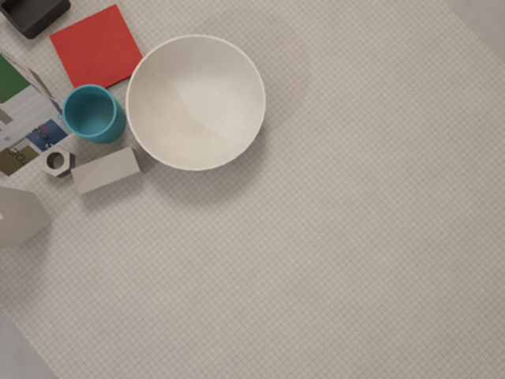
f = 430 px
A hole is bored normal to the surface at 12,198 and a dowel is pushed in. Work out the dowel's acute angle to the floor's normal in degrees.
90

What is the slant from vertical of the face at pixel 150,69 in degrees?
30

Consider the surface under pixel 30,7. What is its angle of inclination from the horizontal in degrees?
0

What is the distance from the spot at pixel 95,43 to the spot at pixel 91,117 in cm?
11.1

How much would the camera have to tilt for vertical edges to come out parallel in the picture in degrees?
84

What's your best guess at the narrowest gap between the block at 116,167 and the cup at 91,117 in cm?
2.3

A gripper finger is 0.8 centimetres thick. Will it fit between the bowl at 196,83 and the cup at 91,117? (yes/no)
yes

